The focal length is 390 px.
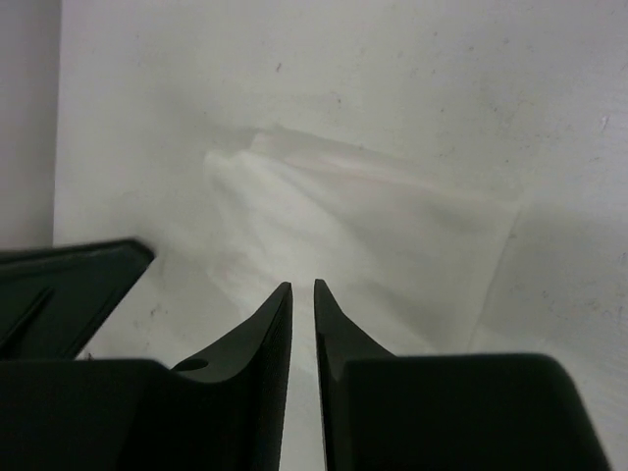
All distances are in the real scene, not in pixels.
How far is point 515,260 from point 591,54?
0.263ft

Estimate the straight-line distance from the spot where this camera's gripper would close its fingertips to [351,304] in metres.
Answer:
0.070

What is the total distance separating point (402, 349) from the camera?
0.637 ft

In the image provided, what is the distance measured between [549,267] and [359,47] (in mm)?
139

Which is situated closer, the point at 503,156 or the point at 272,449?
the point at 272,449

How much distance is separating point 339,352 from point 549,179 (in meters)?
0.119

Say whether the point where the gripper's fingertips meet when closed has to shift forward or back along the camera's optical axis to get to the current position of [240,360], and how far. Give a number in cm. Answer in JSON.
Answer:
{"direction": "back", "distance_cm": 7.2}

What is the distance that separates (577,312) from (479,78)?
0.336ft

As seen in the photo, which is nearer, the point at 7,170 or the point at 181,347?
the point at 181,347

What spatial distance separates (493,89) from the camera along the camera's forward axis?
0.160 meters

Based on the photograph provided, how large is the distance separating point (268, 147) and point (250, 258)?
2.96 inches

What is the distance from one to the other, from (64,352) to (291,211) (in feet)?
0.443

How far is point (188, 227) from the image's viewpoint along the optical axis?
12.28 inches

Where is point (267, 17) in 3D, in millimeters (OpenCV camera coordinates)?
(-30, -140, 241)

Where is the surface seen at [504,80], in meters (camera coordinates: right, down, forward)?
(0.077, -0.065, 0.157)

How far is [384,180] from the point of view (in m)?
0.195

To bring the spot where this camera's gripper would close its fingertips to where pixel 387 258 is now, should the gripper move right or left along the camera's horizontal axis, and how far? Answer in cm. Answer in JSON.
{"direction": "right", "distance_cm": 4.1}

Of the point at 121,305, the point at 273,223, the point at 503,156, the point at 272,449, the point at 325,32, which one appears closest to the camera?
the point at 272,449

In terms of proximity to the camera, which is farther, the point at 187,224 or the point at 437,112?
the point at 187,224

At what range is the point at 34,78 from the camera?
498 millimetres

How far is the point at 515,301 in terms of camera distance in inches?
6.27

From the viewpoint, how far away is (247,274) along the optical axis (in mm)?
268

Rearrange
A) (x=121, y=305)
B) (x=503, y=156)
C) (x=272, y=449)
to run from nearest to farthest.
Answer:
(x=272, y=449) < (x=503, y=156) < (x=121, y=305)

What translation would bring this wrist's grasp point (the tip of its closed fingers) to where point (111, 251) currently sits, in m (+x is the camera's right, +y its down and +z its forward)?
(-0.078, -0.014, 0.006)

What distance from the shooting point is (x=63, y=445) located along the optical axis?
0.097 feet

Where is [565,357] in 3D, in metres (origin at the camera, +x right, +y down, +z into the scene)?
(0.098, 0.046, 0.149)

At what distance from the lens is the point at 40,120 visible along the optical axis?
517 millimetres
